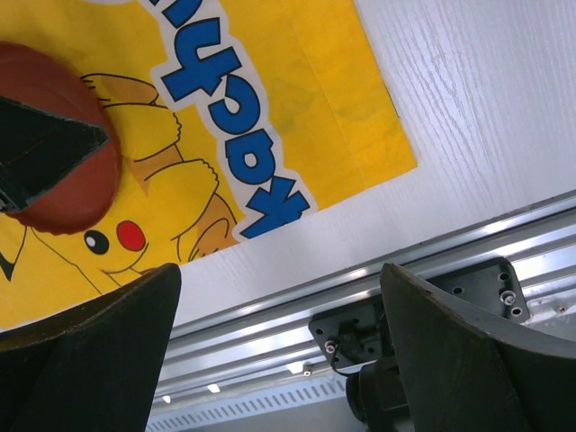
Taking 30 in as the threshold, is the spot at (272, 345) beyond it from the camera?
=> no
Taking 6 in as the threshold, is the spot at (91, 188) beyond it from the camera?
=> yes
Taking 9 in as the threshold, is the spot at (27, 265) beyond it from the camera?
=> yes
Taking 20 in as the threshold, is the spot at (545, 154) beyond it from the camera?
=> no
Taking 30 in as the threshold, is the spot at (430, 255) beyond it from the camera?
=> no
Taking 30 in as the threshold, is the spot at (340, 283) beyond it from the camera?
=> no
